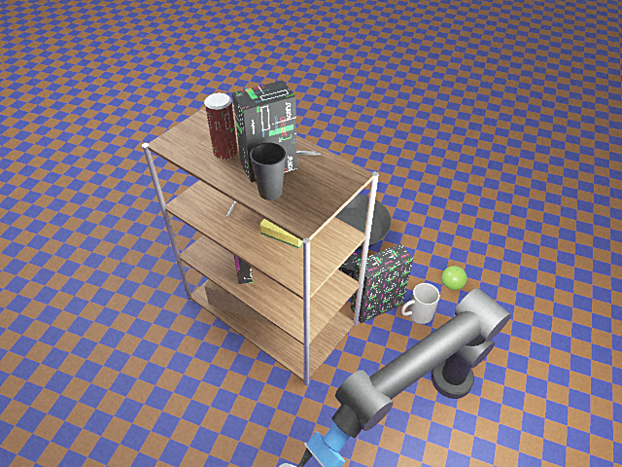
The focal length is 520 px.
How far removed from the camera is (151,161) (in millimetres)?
1169

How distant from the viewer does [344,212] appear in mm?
1815

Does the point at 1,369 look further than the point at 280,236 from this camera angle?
Yes

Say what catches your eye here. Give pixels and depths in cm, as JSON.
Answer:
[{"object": "cup", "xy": [268, 172], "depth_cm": 96.7}, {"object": "can", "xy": [222, 125], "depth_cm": 104.3}, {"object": "mug", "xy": [419, 308], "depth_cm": 147.7}, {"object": "box", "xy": [383, 282], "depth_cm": 141.4}]

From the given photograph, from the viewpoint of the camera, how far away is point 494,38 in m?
2.638

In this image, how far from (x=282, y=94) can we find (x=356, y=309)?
0.702 meters

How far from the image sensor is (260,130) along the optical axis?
98.2cm

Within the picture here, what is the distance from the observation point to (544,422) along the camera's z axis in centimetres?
133.2

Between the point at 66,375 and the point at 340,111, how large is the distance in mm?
1441

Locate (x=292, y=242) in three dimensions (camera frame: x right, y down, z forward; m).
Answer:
(-0.043, 0.021, 1.194)

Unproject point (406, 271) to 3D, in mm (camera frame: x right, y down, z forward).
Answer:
(263, 105, 1434)

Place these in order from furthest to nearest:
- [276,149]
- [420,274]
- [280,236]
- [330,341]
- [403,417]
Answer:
[420,274], [330,341], [403,417], [280,236], [276,149]

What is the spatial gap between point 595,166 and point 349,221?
0.997 metres

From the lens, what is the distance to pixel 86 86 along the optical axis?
2.328 m

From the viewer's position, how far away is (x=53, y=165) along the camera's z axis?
6.471ft

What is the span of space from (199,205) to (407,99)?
4.308 ft

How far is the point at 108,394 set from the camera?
137.4cm

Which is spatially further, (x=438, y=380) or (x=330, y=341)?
(x=330, y=341)
